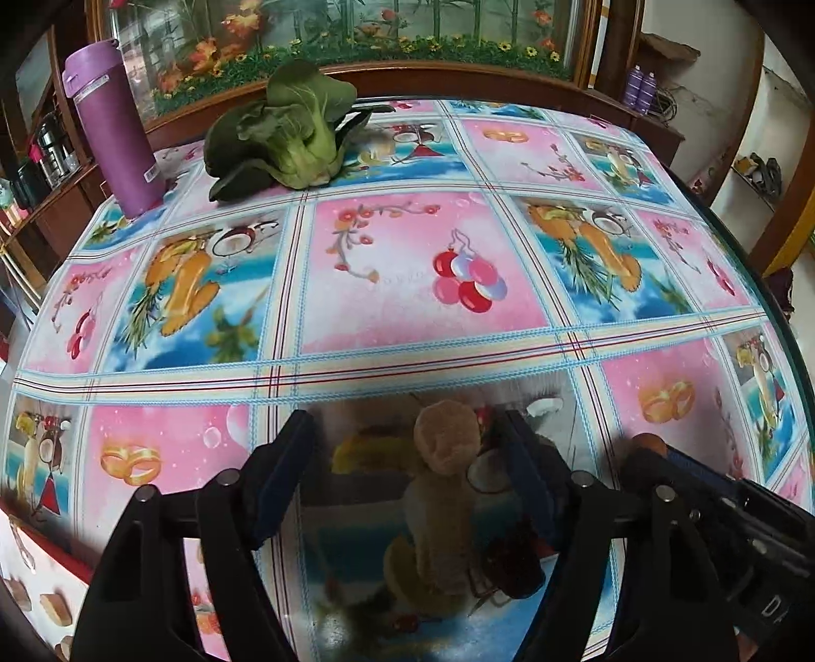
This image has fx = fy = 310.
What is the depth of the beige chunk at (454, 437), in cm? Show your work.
Real size ≈ 2.4 cm
Endpoints: (414, 437), (480, 437)
Size in the image = 480 - 414 = 66 px
Depth = focal length × real size / size in the image = 310 × 2.4 / 66 = 11.3 cm
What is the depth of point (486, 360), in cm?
13.7
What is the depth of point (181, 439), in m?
0.113
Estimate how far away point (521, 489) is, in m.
0.086
